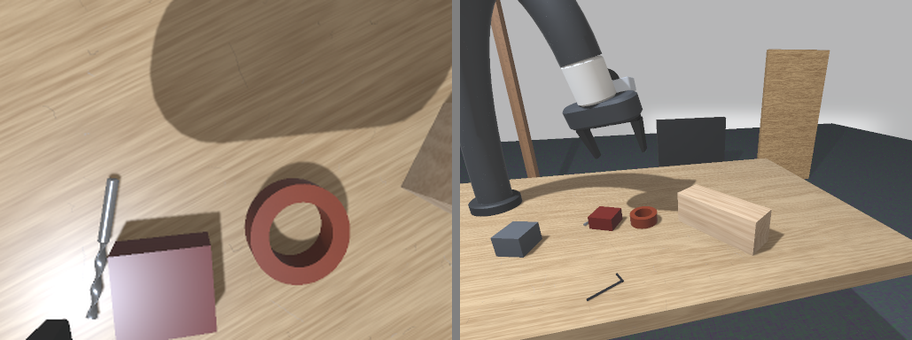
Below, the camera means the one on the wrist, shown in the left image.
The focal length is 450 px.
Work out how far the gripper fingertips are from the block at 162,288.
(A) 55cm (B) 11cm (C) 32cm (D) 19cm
(B)
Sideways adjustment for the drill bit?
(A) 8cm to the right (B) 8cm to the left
(B)
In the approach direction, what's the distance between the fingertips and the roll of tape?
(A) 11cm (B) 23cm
(A)
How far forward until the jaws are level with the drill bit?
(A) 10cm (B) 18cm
(A)
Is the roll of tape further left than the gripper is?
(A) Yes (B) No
(B)
